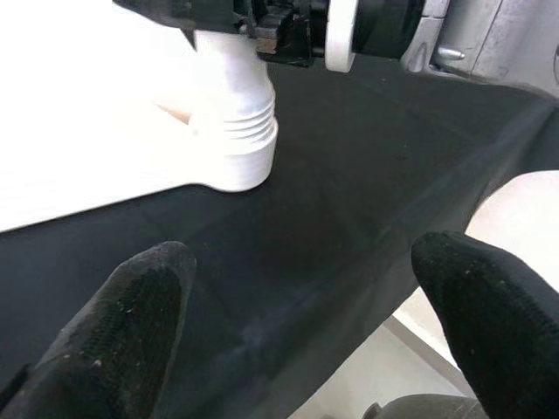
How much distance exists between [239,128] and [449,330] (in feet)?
0.48

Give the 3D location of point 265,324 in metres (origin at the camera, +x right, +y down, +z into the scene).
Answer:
(-0.009, 0.061, 0.189)

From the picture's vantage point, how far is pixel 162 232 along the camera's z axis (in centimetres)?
21.2

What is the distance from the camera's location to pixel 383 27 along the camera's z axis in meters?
0.12

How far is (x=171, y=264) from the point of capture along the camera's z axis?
0.09 metres

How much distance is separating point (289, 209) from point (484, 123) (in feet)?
0.74

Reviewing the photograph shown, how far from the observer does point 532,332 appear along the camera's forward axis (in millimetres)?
62

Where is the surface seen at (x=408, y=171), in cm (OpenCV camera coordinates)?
(9.8, -3.0, 27.8)

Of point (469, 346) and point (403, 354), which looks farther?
point (403, 354)

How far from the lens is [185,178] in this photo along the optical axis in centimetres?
23.1

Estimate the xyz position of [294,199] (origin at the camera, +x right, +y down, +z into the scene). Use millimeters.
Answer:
(8, -7, 243)

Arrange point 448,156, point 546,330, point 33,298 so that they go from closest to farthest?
point 546,330, point 33,298, point 448,156

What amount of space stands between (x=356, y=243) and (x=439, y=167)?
11.4 cm

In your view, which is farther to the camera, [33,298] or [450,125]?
[450,125]

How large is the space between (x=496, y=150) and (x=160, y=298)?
33.6cm

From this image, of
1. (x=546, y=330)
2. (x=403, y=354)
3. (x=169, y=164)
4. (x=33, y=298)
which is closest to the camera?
(x=546, y=330)

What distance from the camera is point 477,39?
0.362 ft

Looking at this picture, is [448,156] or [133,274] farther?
[448,156]

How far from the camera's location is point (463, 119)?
0.33m

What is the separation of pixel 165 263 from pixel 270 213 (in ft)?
0.49

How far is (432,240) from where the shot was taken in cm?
9.4

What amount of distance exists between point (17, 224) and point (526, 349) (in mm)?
241

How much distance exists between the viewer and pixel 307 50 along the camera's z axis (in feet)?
0.44
